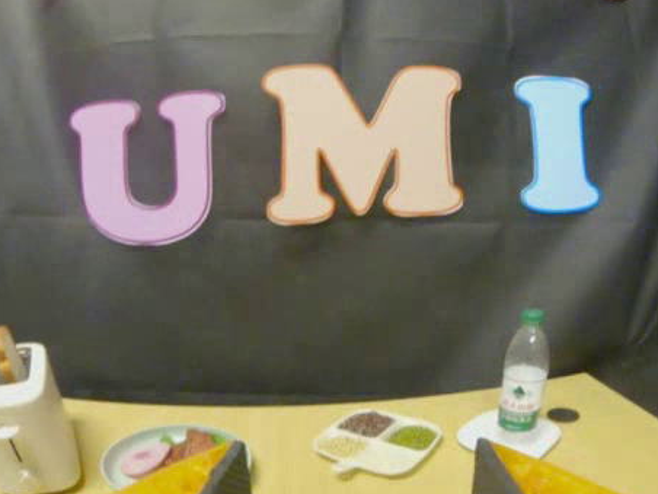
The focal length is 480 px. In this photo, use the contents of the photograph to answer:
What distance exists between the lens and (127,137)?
0.83 metres

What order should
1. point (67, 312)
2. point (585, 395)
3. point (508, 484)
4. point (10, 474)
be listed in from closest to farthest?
point (508, 484)
point (10, 474)
point (585, 395)
point (67, 312)

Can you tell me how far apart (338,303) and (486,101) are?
0.54 metres

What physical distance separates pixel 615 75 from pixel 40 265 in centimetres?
131.5

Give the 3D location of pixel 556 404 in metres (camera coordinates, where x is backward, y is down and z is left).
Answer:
(-0.742, 0.324, -0.403)

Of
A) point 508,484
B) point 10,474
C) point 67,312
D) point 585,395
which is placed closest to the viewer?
point 508,484

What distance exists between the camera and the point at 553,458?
0.56 m

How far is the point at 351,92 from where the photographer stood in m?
0.84

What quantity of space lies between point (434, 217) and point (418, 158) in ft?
0.43

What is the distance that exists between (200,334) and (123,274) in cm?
20.1

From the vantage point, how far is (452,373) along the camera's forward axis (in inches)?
36.26

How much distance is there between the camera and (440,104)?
0.85 meters

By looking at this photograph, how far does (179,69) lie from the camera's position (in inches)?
32.29

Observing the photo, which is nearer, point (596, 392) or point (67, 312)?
point (596, 392)

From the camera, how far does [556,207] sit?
888 mm

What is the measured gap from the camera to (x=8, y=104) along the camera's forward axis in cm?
80.3

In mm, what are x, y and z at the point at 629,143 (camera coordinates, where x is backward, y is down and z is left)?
(-867, -266, -646)

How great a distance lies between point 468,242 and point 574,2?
27.10 inches

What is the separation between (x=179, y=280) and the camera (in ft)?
2.86

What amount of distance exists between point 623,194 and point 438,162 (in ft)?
1.37

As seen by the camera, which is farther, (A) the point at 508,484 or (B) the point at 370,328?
(B) the point at 370,328

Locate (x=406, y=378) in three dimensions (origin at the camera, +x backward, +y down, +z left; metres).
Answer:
(-0.916, 0.302, -0.153)

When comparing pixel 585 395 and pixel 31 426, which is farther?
pixel 585 395
